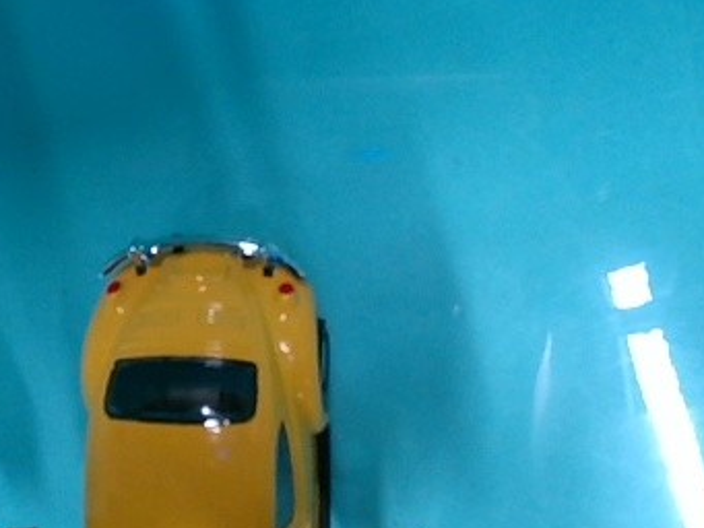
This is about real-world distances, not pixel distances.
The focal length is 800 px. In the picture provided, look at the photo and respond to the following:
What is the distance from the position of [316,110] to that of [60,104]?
52mm

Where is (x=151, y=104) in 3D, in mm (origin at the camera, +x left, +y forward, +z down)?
(40, 156, -32)

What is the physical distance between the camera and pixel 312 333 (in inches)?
5.72

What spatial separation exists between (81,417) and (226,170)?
0.210 ft

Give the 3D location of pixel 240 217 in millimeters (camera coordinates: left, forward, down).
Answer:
(23, 160, -9)

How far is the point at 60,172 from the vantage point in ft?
0.523

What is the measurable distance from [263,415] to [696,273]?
87mm

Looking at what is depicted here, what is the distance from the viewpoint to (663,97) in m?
0.153

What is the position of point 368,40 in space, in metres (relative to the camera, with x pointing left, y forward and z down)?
(-0.003, 0.152, -0.042)

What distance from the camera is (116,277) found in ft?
0.484

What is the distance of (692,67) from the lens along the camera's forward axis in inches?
5.96

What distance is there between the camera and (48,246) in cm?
16.3

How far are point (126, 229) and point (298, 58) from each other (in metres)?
0.049

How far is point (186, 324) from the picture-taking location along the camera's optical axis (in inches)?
5.37

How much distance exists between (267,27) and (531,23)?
4.9cm

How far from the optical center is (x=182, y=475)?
13.0cm

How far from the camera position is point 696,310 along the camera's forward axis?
160 millimetres

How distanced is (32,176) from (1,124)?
1.2cm
